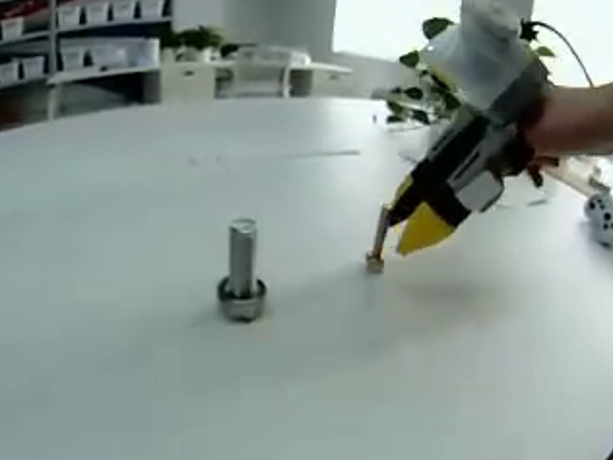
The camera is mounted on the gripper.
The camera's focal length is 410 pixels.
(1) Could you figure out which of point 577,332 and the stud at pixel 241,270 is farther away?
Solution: point 577,332
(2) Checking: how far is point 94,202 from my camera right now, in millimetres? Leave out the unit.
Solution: 443
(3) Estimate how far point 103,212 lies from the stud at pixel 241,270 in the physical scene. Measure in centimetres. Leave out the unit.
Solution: 24.0
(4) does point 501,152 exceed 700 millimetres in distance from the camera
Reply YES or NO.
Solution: NO
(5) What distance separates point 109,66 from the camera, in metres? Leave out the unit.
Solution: 2.599
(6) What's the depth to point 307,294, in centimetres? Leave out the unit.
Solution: 31.9
